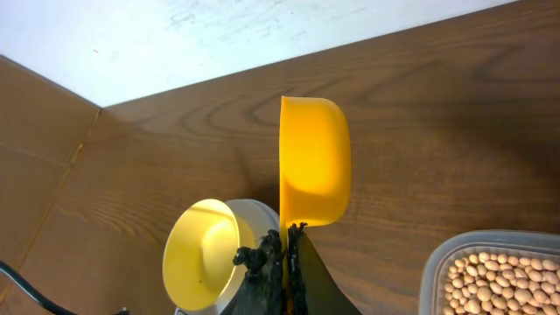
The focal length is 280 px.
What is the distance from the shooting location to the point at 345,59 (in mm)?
427

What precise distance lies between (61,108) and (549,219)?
110.9cm

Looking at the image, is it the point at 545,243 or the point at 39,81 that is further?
the point at 39,81

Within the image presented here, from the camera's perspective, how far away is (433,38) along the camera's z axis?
0.357m

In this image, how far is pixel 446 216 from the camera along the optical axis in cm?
27.0

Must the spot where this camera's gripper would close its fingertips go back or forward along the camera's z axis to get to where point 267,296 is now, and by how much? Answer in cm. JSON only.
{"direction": "back", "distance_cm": 3.2}

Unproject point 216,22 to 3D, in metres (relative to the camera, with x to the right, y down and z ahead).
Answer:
(-0.099, -0.217, 0.459)

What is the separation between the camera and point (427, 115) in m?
0.321

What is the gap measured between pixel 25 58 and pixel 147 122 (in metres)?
0.382

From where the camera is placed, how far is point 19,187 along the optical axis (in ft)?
2.581

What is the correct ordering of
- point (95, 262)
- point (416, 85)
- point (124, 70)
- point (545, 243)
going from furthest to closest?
point (124, 70)
point (95, 262)
point (416, 85)
point (545, 243)

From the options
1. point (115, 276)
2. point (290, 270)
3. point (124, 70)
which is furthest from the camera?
point (124, 70)

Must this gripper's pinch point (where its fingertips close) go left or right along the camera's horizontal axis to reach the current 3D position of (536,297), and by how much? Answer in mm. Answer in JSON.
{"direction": "right", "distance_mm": 164}

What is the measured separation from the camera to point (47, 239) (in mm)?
762

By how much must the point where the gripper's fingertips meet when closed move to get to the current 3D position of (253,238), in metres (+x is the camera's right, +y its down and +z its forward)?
(-0.027, 0.060, 0.230)

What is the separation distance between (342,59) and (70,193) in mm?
825

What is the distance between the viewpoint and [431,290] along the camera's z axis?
0.649ft

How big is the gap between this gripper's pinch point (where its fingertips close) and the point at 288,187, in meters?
0.024

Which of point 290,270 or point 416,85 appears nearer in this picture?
point 290,270

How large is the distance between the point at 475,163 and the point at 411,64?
152 mm

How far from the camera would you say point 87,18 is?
533mm

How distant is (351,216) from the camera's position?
0.322 m

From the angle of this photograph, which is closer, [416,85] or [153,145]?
[416,85]

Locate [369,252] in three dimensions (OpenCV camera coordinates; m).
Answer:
(0.096, 0.101, 0.295)

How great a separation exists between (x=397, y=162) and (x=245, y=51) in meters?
0.333

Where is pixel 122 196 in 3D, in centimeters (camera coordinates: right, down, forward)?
(-34.6, 9.0, 63.0)

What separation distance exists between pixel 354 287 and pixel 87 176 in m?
0.784
